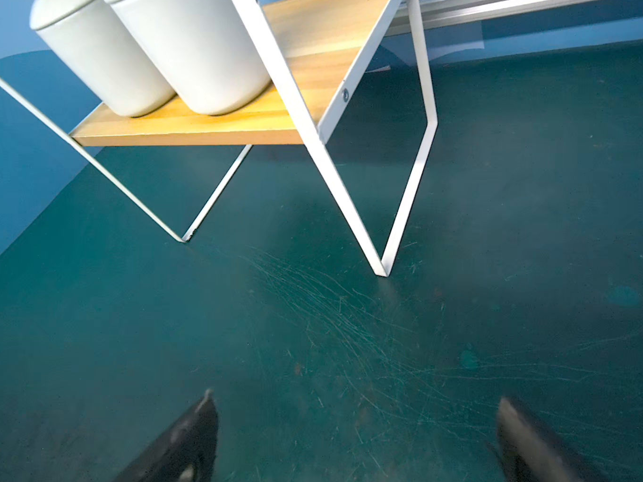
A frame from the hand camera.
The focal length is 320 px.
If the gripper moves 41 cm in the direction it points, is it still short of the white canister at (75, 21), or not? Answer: no
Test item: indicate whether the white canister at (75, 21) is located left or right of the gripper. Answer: Confirmed: left.
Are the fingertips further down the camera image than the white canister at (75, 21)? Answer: Yes.
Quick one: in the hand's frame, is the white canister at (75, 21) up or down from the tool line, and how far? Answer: It's 11.6 cm up.
